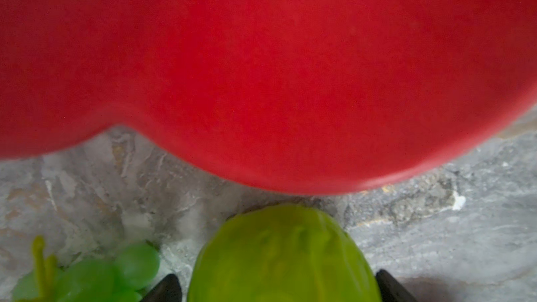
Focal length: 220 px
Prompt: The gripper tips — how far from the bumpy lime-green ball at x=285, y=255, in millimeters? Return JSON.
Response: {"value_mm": 37}

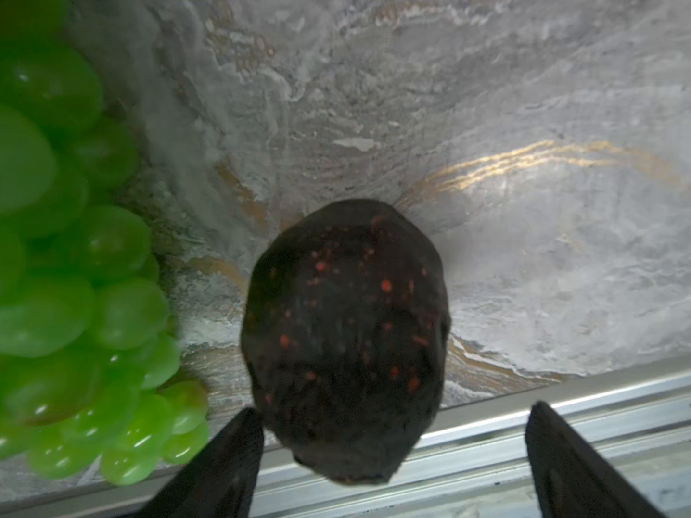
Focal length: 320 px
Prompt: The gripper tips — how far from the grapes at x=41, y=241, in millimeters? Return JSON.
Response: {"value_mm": 94}

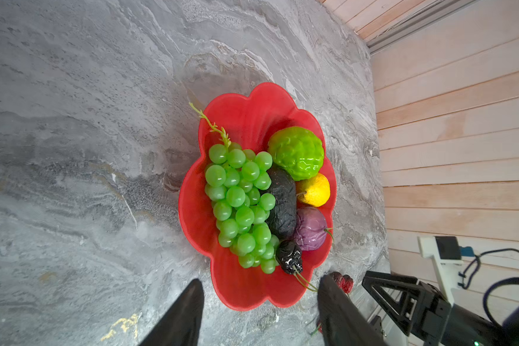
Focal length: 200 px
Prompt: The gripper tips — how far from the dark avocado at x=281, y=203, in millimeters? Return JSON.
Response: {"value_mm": 149}

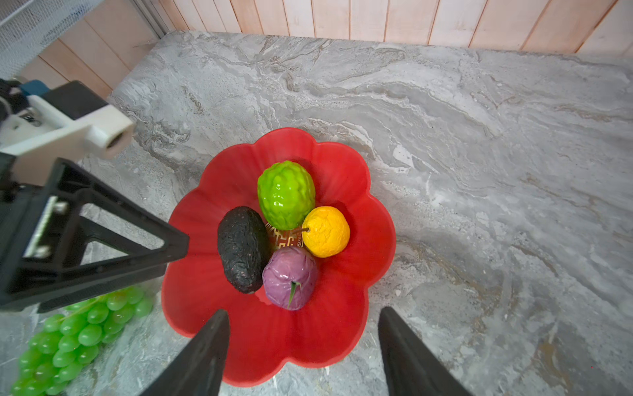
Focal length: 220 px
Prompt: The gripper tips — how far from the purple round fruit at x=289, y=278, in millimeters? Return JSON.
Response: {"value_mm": 112}

